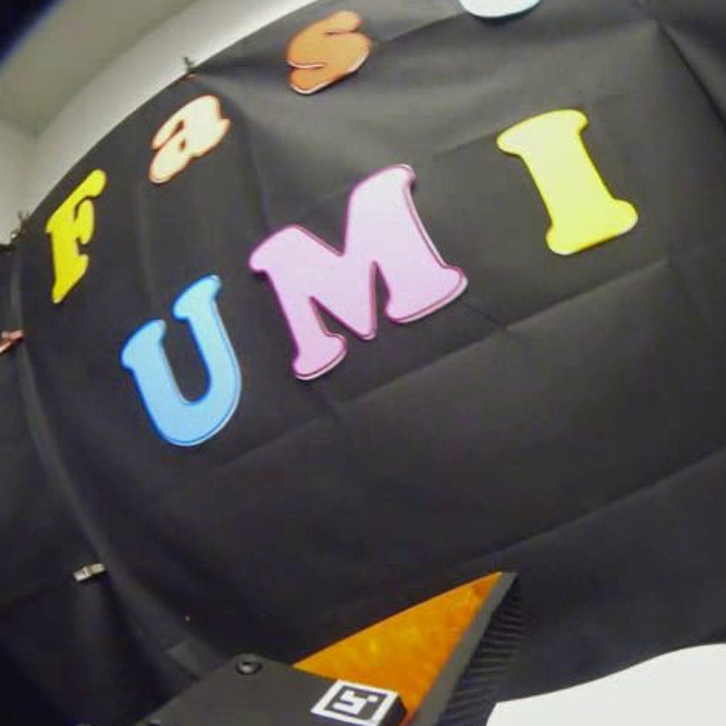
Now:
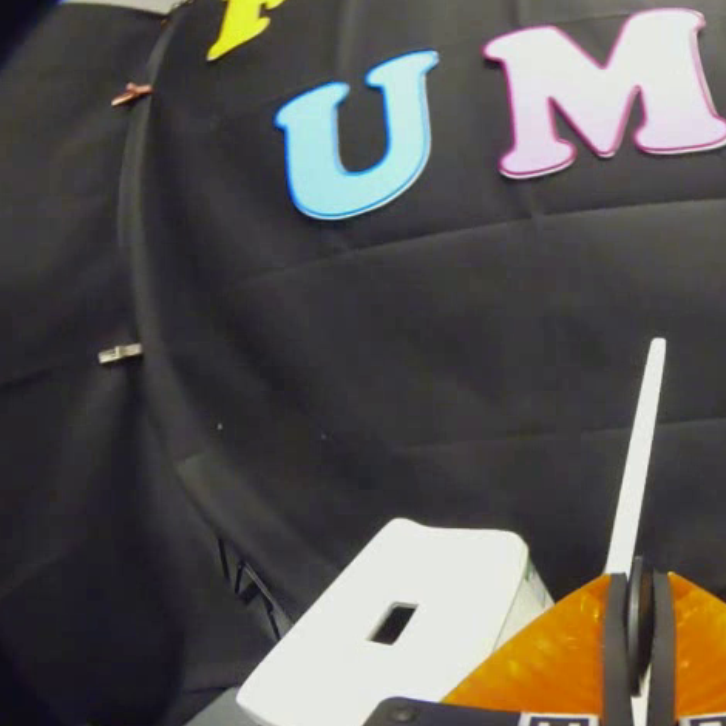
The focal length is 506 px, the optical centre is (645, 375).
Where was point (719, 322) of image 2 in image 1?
[519, 449]
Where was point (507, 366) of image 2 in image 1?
[367, 535]
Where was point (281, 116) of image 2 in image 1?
[125, 358]
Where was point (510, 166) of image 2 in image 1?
[301, 369]
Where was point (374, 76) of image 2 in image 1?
[179, 309]
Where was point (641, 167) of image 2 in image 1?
[401, 337]
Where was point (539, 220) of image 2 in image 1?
[340, 408]
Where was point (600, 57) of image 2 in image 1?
[337, 244]
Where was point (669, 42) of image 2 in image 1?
[388, 207]
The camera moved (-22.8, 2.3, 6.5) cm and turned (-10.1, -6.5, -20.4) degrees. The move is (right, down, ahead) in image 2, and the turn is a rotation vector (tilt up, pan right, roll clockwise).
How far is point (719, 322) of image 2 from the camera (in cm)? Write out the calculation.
In image 1: (519, 449)
Lens distortion: too large to triangulate
Depth ≈ 72.3 cm
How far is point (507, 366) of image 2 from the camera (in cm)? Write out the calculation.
In image 1: (367, 535)
Lens distortion: too large to triangulate
Depth ≈ 73.1 cm
